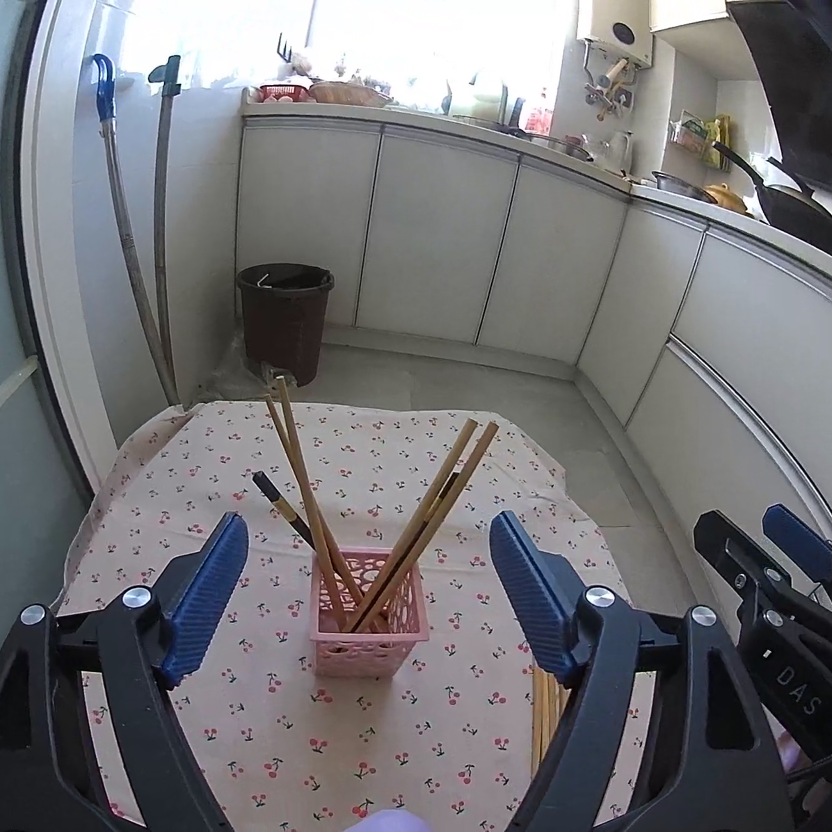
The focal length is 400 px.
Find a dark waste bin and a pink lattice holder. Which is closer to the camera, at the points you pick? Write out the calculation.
Dark waste bin: pixel (283, 296), depth ≈ 88.8 cm
Pink lattice holder: pixel (351, 654), depth ≈ 24.7 cm
Compare the depths: 24.7 < 88.8
Closer to the camera: pink lattice holder
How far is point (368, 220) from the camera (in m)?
1.037
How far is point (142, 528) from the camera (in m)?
0.363
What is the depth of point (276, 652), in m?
0.289
